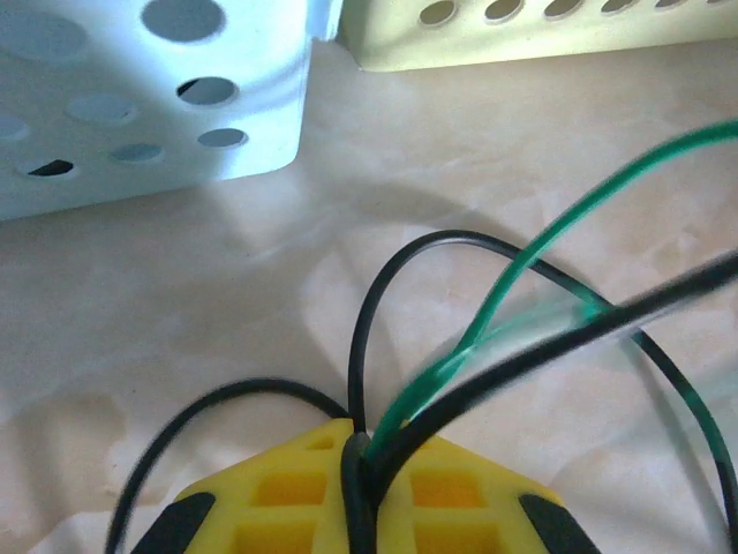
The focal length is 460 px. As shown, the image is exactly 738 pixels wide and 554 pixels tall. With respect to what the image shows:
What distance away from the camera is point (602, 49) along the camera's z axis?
0.121 meters

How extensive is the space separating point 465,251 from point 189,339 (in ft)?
0.216

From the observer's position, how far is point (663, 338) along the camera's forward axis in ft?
0.369

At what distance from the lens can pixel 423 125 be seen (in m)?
0.113

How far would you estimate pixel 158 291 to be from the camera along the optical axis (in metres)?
0.097

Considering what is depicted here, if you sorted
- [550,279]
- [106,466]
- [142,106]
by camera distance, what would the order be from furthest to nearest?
[550,279]
[106,466]
[142,106]

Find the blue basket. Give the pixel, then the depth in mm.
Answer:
(278, 59), 62 mm

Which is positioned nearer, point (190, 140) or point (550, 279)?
point (190, 140)

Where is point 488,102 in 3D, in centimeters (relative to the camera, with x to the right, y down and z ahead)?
(3.3, -4.6, 11.7)

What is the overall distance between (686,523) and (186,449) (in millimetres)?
115

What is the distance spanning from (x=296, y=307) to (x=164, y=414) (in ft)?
0.115

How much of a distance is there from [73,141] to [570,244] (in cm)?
10.7

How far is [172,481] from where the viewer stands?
9.1cm

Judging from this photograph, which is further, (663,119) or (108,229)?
(663,119)

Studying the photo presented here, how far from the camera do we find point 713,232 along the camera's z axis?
0.394ft

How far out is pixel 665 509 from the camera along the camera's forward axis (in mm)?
105

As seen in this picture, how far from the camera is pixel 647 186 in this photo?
4.72 inches

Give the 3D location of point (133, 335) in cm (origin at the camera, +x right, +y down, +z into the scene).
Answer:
(-4.8, 1.1, 9.5)
